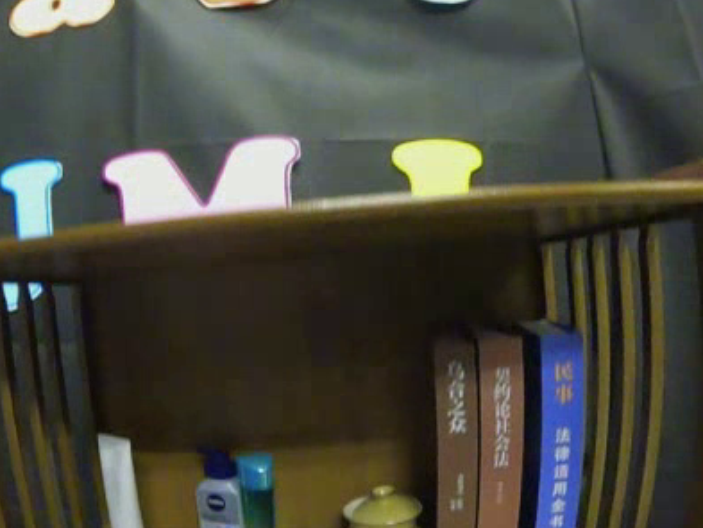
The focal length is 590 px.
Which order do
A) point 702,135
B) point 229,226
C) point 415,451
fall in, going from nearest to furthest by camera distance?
point 229,226 < point 415,451 < point 702,135

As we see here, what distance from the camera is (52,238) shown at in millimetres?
300

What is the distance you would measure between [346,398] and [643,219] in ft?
1.292

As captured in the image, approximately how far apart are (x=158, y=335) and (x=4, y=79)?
2.581ft

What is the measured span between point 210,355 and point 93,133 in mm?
622

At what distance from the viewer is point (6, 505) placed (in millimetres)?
387

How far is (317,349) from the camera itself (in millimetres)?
645

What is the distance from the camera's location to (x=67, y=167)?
0.983 m

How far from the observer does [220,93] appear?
1.030 m

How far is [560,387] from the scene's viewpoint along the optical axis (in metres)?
0.467

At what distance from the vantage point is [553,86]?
109.4 centimetres

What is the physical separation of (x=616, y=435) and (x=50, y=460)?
54.6cm

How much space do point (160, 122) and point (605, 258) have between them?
81.6 cm

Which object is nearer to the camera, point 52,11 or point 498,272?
point 498,272

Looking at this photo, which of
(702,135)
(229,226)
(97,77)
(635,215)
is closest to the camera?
(229,226)

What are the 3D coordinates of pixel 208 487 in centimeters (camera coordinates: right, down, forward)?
(-14.9, 27.7, 57.7)

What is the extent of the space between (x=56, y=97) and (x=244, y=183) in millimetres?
430

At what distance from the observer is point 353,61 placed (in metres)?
1.065

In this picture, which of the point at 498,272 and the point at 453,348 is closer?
the point at 453,348

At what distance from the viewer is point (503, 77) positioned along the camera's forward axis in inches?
42.81

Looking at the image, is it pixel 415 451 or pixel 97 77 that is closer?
pixel 415 451

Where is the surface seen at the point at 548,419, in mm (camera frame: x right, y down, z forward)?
(172, 145, 464)

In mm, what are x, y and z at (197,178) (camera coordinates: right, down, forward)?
(-268, -179, 1007)
